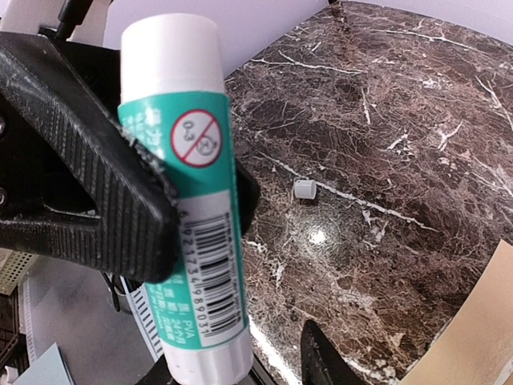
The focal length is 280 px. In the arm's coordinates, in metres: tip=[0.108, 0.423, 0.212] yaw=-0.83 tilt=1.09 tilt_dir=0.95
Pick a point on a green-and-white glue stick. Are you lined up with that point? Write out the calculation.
Green-and-white glue stick: pixel (188, 200)
Where the gripper would land if lowered vertically: (250, 332)
Error right in the image ≈ 0.016 m (measured parallel to the ground, though from here the point appears left of the landing spot)
Error up in the image ≈ 0.016 m
Image right, in the arm's axes = (cos(yaw), sin(yaw)) = (cos(-0.83), sin(-0.83)) = (0.675, -0.738)
Image up, in the arm's axes = (-sin(yaw), cos(yaw)) = (0.738, 0.675)
Move = error right · image right + error up · image up = 0.016 · (0.675, -0.738) + 0.016 · (0.738, 0.675) = (0.023, -0.001) m
Goal = tip + move = (0.108, 0.423) + (0.023, -0.001) = (0.131, 0.422) m
Distance to move = √(0.023² + (-0.001)²) = 0.023 m
Lined up (within 0.02 m)? 0.023 ≥ 0.02, so no
